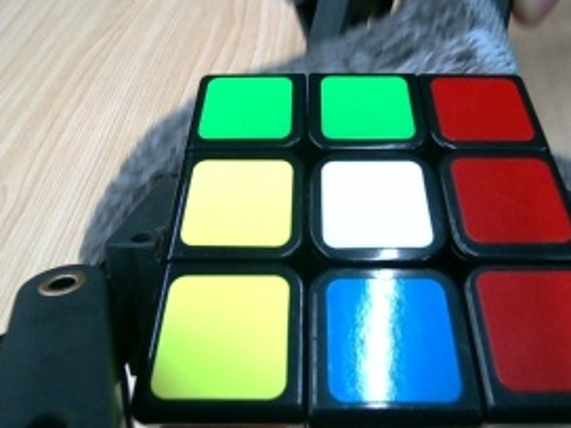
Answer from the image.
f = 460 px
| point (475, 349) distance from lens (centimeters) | 6 |
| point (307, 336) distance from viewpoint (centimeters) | 6 |
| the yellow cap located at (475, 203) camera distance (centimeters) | not in frame |
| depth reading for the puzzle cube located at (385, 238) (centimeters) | 7 |
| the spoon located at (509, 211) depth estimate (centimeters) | not in the image |
